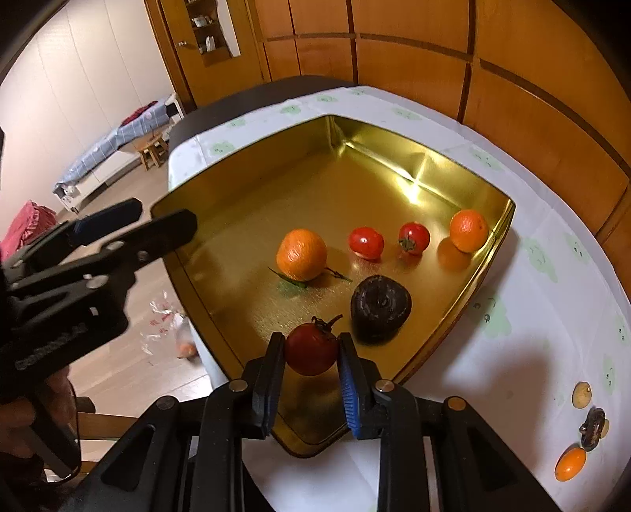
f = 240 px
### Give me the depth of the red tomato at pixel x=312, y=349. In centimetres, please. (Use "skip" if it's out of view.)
10.9 centimeters.

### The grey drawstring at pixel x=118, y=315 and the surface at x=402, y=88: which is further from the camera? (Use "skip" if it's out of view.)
skip

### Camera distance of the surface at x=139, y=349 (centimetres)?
75.8 centimeters.

